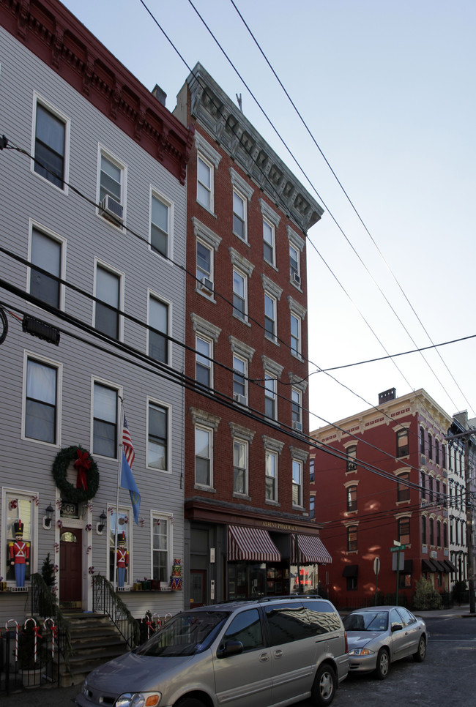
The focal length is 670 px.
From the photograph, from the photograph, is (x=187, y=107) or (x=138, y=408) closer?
(x=138, y=408)

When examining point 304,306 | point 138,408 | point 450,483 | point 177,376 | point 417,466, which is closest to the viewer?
point 177,376

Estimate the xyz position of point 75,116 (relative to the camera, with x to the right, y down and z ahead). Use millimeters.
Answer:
(-4597, -6735, 19047)

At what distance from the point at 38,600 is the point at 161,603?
523 centimetres

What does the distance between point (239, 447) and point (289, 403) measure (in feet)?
14.4

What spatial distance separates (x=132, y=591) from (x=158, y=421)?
504 cm

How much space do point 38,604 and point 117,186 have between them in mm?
12134

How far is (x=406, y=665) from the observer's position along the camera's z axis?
51.3ft

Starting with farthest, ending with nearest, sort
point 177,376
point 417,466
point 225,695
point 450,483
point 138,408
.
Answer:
point 450,483
point 417,466
point 138,408
point 177,376
point 225,695

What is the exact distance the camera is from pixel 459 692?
12.2 metres

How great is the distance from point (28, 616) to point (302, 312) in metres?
19.3

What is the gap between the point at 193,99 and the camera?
24641 mm

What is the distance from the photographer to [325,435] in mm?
54281

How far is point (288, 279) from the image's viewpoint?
98.4ft

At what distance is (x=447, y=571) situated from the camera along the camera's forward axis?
47938 millimetres

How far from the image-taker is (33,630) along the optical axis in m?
12.9

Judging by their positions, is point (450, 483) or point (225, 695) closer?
point (225, 695)

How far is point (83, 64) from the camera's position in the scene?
19.3 metres

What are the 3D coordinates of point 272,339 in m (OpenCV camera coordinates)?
(1.44, -0.56, 27.80)

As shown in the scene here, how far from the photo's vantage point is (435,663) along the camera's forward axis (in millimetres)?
15914

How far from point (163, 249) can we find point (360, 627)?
1304 cm

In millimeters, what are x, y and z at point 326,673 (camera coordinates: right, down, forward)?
(1525, 5490, 11516)

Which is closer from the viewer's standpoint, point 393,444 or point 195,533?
point 195,533
